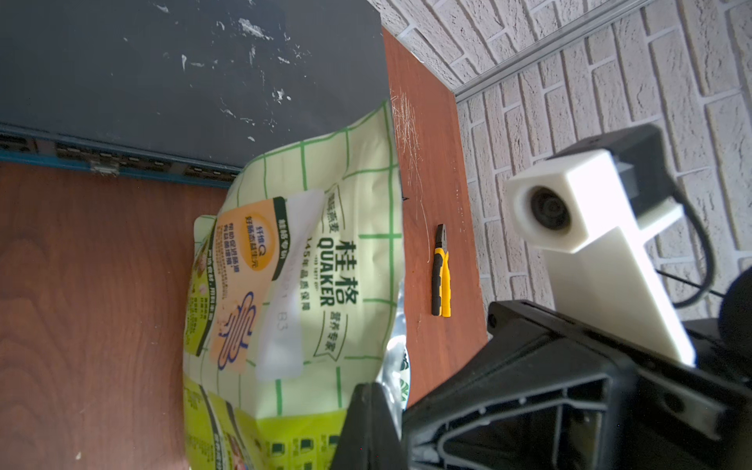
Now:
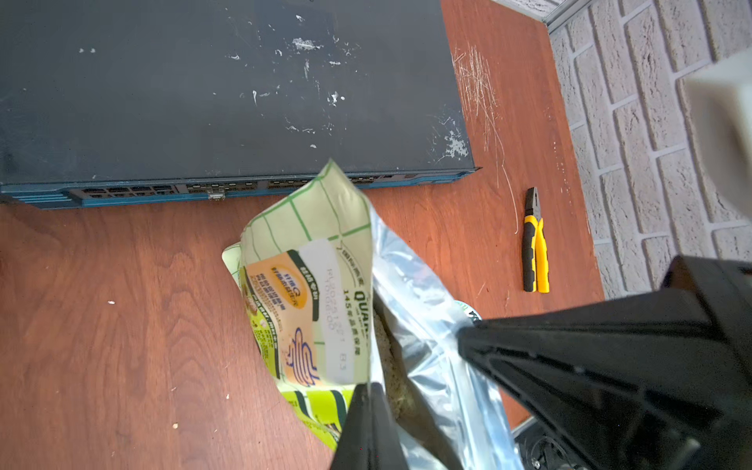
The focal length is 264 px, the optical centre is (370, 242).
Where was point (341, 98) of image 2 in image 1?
[287, 97]
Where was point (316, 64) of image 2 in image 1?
[263, 54]
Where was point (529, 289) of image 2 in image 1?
[436, 313]
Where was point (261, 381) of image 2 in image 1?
[139, 426]
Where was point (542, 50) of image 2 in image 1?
[451, 114]
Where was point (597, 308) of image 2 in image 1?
moved
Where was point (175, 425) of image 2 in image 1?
out of view
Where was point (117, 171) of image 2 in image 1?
out of view
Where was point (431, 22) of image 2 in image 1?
[376, 58]
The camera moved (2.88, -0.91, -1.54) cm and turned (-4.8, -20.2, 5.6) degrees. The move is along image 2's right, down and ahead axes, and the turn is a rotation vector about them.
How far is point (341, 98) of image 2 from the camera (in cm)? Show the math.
Match in image 1: (287, 97)
Lens distortion: small, but non-square pixels can throw off triangulation
Depth ≈ 28.5 cm
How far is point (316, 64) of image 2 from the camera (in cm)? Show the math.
Match in image 1: (263, 54)
Lens distortion: small, but non-square pixels can throw off triangulation
Depth ≈ 27.7 cm
